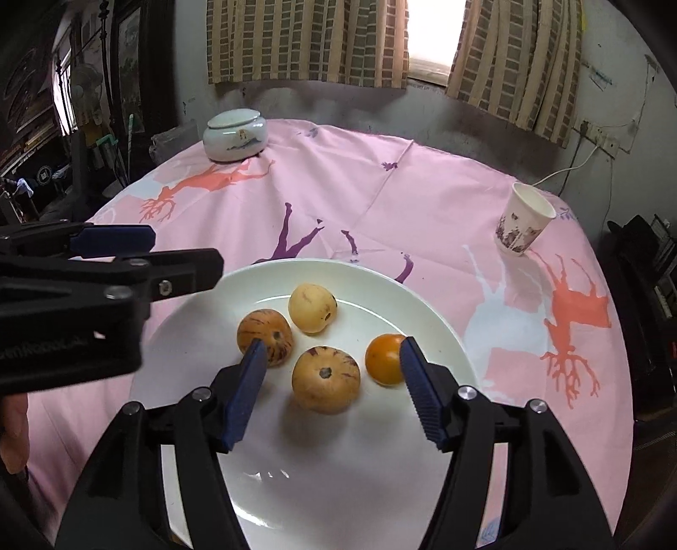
Estimate the distance that separates the surface at x=297, y=294 and the wide white ceramic plate at x=423, y=305. Round it. Reply in plain English.
Answer: The distance from the surface at x=297, y=294 to the wide white ceramic plate at x=423, y=305 is 4 in.
How far is the pale yellow smooth fruit from me, looking through this camera? Round it. Reply in plain English.
Answer: The pale yellow smooth fruit lies at roughly 8 in from the camera.
As seen in the photo, which lies farther from the camera: the surface at x=138, y=158 or the surface at x=436, y=217? Reply in plain English.
Answer: From the camera's viewpoint, the farther of the surface at x=138, y=158 and the surface at x=436, y=217 is the surface at x=138, y=158.
Where in the image do you see the patterned paper cup, and how far from the camera (in inches)?
Answer: x=525, y=226, 10 in
